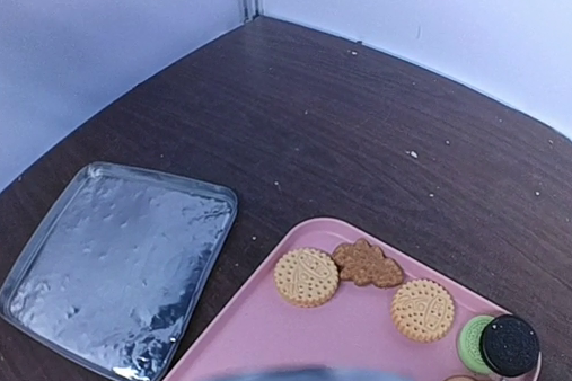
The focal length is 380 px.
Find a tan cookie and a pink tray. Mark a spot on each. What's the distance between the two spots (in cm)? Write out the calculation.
Tan cookie: pixel (305, 273), depth ≈ 28.1 cm
Pink tray: pixel (260, 331), depth ≈ 26.5 cm
Gap in the image plane ≈ 5.2 cm
Depth gap = 28.1 - 26.5 = 1.6 cm
Distance = √(gap in the image plane² + depth gap²) = √(5.2² + 1.6²) = 5.4 cm
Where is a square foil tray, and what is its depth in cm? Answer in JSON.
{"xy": [104, 284], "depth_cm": 28.4}
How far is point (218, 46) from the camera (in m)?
0.505
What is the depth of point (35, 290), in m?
0.275
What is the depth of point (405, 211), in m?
0.332
